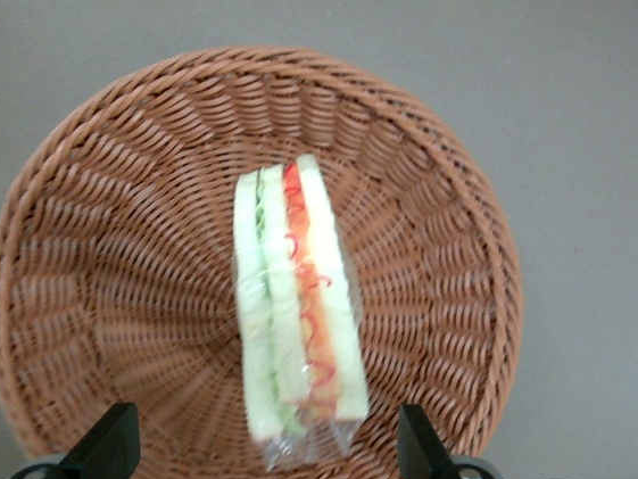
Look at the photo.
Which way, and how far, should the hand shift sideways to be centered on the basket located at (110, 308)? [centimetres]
Left: 11.0 cm.

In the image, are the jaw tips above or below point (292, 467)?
Above.

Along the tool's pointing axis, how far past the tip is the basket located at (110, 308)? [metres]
0.120 m.

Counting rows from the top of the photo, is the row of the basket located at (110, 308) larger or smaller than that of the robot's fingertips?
Smaller.

